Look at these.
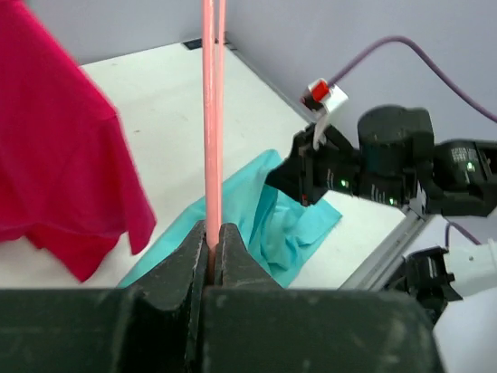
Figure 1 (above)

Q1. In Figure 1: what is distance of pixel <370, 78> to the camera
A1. It's about 82.1 centimeters away.

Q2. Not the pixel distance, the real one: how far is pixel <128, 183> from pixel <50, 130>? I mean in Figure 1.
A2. It's about 9.0 centimeters.

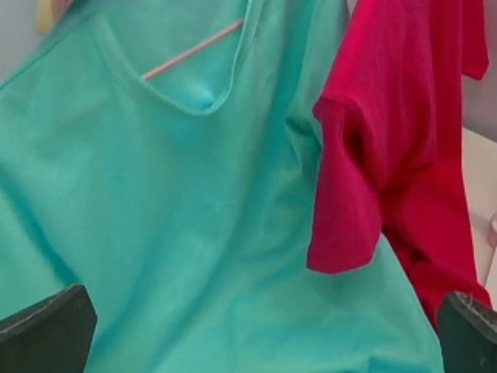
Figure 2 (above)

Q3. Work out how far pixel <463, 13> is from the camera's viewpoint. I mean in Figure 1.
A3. Approximately 65.9 centimeters.

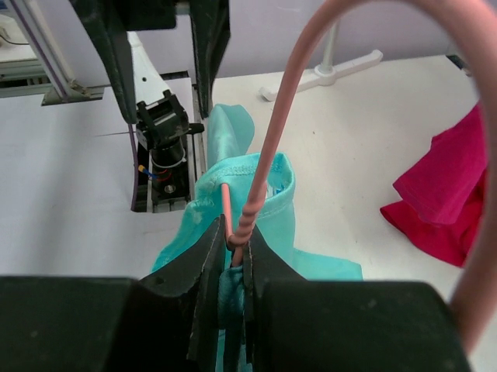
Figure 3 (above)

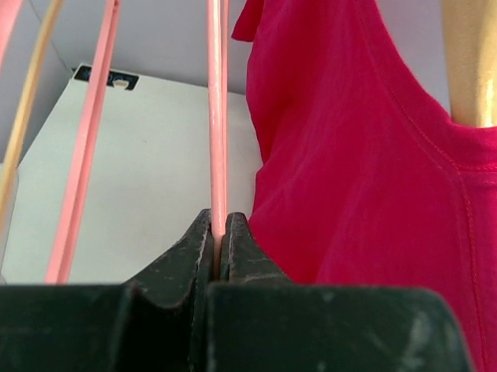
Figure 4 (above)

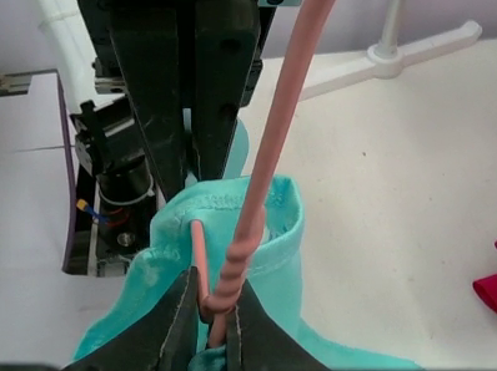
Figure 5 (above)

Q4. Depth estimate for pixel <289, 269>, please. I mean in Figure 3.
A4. Maybe 8.6 centimeters.

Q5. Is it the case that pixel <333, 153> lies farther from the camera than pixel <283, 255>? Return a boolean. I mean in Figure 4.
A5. false

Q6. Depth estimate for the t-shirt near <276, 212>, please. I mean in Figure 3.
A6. Approximately 17.4 centimeters.

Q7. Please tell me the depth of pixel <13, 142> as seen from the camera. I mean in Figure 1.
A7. The camera is 35.9 centimeters from pixel <13, 142>.

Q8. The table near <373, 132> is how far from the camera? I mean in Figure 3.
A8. I'd estimate 65.2 centimeters.

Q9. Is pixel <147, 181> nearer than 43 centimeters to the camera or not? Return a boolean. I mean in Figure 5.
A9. false

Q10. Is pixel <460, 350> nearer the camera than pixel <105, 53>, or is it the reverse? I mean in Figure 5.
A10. Pretty sure it's pixel <105, 53>.

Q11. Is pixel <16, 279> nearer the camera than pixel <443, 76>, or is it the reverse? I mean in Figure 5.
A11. Pixel <16, 279>.

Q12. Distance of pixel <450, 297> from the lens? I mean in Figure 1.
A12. 56.4 centimeters.

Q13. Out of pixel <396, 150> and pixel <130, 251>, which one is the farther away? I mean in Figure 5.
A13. Pixel <396, 150>, I'd say.

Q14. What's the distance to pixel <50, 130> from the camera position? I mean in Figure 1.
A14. The camera is 33.3 centimeters from pixel <50, 130>.

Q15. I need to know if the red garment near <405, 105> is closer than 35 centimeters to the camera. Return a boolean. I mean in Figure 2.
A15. false

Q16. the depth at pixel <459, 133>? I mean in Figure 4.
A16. Approximately 17.0 centimeters.

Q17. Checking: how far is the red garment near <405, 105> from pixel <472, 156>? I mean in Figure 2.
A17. About 30.8 centimeters, straight-line.

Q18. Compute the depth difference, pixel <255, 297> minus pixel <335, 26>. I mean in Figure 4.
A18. Roughly -25.6 centimeters.

